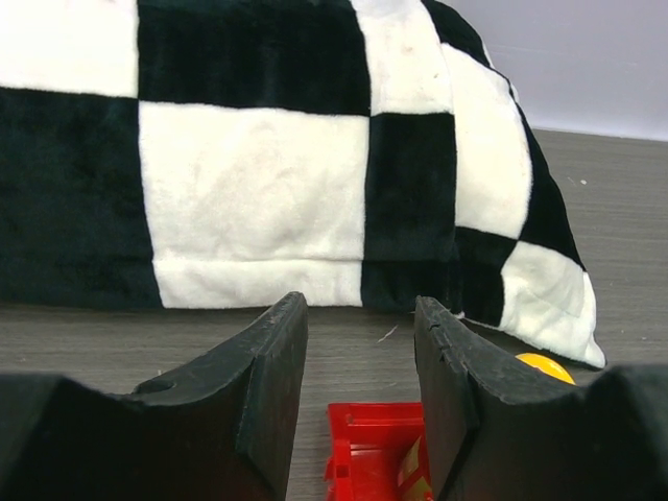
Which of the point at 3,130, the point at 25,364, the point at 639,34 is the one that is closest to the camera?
the point at 3,130

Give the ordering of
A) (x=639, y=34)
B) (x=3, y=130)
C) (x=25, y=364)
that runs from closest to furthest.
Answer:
(x=3, y=130)
(x=25, y=364)
(x=639, y=34)

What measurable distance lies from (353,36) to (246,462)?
0.310 m

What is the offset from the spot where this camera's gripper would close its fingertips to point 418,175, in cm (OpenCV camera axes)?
(4.9, -6.9, 15.3)

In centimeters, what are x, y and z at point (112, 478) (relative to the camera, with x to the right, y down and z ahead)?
(-2.1, 2.1, 4.3)

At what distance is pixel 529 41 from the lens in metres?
0.552

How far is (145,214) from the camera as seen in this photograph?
0.300 metres

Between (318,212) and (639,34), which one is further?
(639,34)

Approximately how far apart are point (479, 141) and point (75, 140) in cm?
26.2

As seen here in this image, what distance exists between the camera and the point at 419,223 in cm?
31.0

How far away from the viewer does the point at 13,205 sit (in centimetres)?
29.2

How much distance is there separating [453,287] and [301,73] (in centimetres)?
18.2

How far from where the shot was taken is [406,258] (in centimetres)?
32.4

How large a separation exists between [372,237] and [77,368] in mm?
243

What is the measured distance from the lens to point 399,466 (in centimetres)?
32.0

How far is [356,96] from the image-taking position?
0.997 ft

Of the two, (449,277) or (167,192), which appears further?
(449,277)

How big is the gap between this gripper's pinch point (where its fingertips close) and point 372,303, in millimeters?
184

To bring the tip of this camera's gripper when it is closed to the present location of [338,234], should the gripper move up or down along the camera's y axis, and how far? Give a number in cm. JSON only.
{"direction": "up", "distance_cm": 3.0}

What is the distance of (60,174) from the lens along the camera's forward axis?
285 mm

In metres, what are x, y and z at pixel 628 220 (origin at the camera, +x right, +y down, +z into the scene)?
(0.359, -0.036, 0.520)

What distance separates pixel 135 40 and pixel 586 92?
581 mm

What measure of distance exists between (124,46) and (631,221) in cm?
55.0

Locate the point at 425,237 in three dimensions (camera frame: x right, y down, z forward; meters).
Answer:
(0.065, -0.009, 0.316)

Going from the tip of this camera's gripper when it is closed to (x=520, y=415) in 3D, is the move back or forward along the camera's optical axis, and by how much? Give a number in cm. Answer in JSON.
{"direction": "back", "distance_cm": 10.1}

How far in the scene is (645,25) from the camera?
0.535 m

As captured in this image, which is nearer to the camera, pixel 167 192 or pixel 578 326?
pixel 167 192
